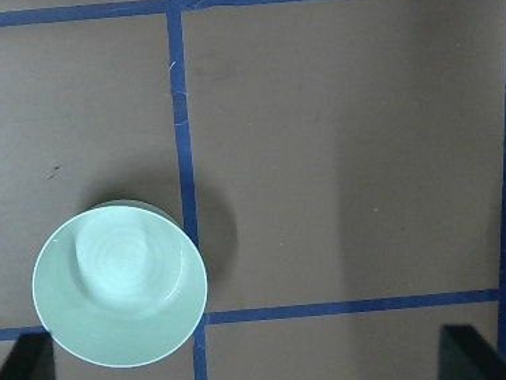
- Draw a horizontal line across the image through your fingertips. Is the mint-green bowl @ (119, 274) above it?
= yes
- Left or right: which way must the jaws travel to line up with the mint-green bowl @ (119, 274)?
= left
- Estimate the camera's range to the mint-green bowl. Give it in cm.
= 47.3
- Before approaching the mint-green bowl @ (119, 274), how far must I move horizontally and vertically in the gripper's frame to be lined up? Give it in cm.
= left: 7.1, down: 9.1
